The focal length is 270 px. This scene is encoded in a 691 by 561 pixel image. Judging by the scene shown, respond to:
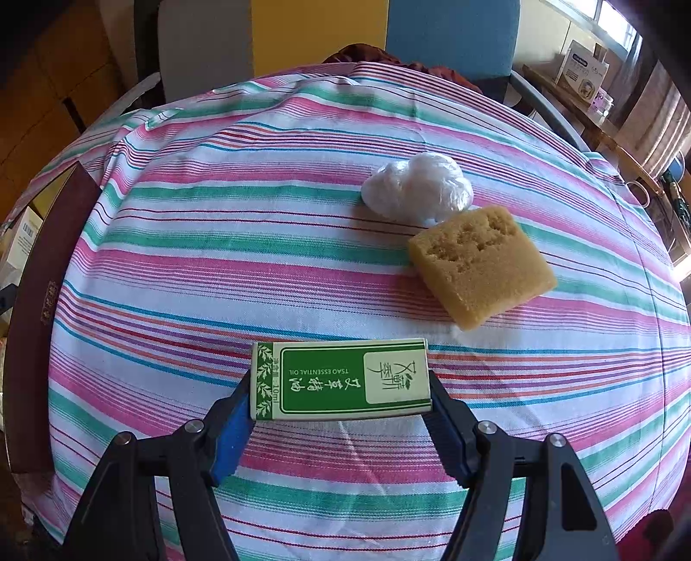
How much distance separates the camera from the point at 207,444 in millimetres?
66

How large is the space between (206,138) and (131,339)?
18.9 cm

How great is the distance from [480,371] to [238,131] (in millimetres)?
255

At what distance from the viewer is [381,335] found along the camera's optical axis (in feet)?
0.432

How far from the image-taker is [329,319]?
13.4cm

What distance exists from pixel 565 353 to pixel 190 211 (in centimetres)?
27.8

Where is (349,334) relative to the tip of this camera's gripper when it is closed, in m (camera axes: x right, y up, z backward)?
(0.004, 0.020, -0.002)

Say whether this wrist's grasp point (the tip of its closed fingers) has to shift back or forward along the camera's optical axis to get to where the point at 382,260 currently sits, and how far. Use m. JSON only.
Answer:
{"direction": "forward", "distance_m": 0.020}

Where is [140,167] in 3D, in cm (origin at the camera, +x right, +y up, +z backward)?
(-21.5, 14.4, -19.7)

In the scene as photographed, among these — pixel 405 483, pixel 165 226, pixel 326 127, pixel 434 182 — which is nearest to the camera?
pixel 405 483

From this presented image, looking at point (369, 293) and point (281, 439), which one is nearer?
point (281, 439)

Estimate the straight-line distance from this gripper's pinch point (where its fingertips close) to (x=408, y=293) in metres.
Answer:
0.056

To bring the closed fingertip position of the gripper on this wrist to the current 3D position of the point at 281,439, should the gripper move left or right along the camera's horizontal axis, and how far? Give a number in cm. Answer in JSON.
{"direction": "left", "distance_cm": 2.8}

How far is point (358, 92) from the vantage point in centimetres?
20.1

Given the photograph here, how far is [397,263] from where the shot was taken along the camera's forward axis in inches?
5.87

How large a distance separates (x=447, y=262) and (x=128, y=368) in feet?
0.610

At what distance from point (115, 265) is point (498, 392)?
26.2 centimetres

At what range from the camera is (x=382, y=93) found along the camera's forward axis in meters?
0.202

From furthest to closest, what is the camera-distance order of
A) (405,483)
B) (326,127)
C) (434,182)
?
(326,127), (434,182), (405,483)

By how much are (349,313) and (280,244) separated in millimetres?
58

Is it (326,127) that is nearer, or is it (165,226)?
(165,226)

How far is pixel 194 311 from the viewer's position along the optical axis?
0.133 metres

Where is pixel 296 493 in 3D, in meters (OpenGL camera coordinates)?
(-0.020, -0.090, -0.099)

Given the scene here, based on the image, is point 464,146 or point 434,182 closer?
point 434,182

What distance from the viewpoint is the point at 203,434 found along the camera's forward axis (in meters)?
0.068

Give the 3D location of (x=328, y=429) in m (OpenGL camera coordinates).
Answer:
(-0.005, -0.060, -0.113)

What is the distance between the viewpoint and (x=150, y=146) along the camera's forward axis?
0.686ft
